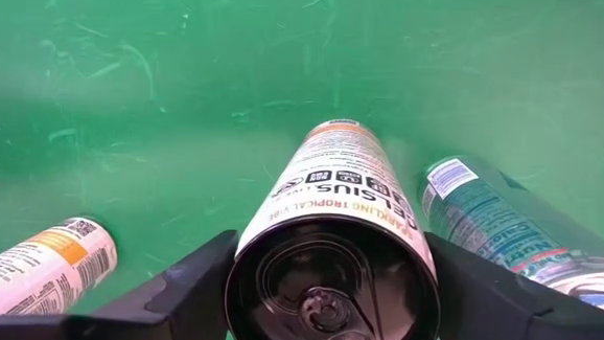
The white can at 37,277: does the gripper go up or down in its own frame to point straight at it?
down
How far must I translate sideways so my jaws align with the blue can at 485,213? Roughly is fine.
right 3 in
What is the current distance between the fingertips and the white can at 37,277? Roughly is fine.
roughly 8 in
